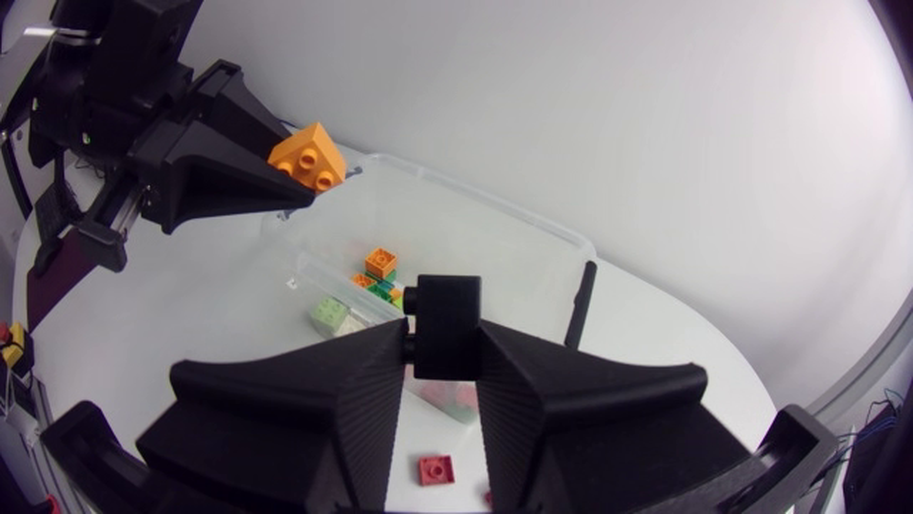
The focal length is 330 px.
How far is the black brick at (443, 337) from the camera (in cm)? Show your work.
Physical span ≈ 3.3 cm
Opposite edges: (443, 276), (443, 379)
Span in the image = 379 - 276 = 103 px
Distance = focal length · physical span / span in the image = 330 · 3.3 / 103 = 10.6 cm
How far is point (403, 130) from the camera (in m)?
0.679
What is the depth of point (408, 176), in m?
0.376
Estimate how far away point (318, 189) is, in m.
0.160
